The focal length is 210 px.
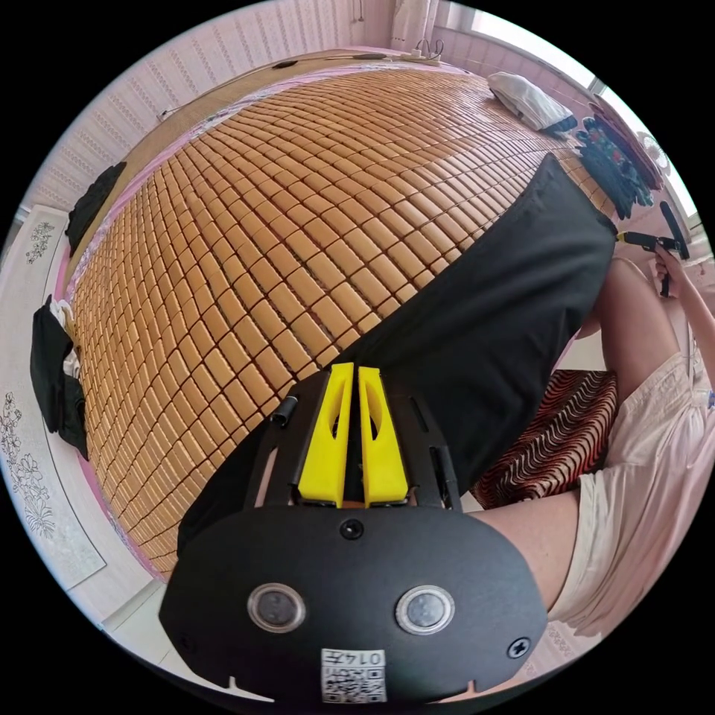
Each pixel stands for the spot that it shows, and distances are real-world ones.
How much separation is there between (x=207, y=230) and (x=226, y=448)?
0.907 feet

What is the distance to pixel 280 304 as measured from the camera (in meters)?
0.19

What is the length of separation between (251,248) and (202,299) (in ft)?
0.27

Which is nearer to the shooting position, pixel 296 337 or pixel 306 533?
pixel 306 533

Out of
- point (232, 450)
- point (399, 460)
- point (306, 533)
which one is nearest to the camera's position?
point (306, 533)

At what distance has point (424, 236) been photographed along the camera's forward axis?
0.20 m

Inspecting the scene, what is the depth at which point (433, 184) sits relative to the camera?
0.666ft

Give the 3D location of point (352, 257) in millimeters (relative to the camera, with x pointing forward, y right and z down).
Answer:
(195, -8, -108)

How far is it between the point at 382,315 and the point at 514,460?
336 millimetres

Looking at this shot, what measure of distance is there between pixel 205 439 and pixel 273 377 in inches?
4.48

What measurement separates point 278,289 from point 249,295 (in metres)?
0.03

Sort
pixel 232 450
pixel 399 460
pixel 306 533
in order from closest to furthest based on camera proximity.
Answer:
1. pixel 306 533
2. pixel 399 460
3. pixel 232 450

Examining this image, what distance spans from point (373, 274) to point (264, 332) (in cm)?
12.2

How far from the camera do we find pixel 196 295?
0.20 meters

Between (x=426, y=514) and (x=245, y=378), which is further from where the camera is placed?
(x=245, y=378)

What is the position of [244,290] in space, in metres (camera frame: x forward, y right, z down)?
(0.193, -0.122, -0.078)

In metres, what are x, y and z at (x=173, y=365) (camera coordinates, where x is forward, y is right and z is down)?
(0.190, -0.222, 0.000)

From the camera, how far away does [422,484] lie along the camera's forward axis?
2.43 inches

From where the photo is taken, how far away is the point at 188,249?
19.9cm

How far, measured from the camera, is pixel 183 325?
0.19 m

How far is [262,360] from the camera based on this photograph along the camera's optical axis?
19.1 centimetres

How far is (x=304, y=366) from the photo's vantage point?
191mm
